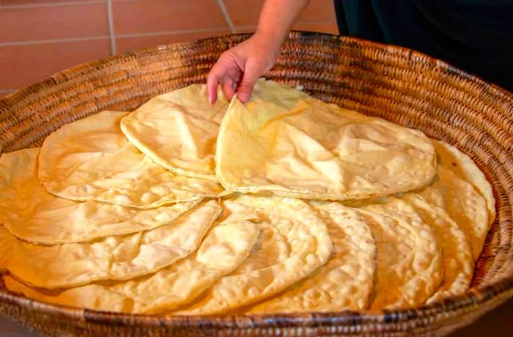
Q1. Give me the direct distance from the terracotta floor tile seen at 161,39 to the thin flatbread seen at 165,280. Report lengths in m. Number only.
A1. 1.13

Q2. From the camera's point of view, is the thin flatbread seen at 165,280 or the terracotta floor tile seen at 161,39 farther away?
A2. terracotta floor tile

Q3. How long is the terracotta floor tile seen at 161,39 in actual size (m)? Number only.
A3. 0.28

